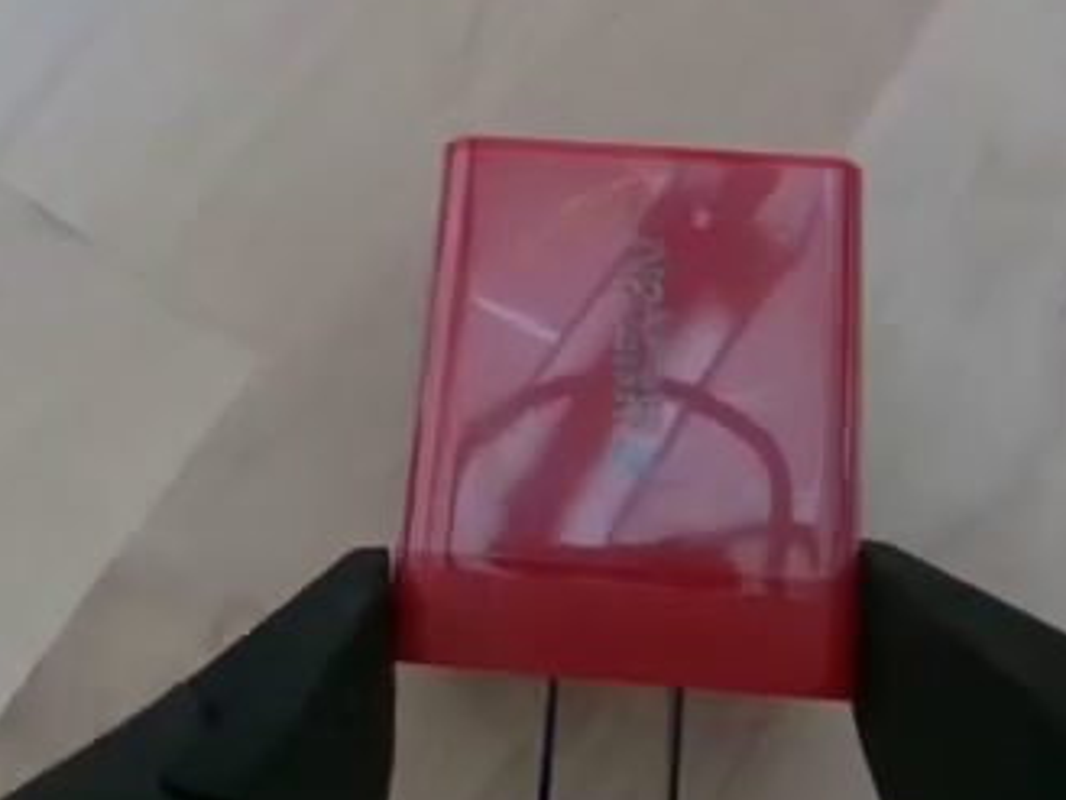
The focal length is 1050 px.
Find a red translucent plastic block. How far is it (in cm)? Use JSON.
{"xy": [626, 536], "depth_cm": 9.6}
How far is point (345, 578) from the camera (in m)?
0.10
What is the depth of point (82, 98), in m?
0.13
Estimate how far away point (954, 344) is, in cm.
12.4
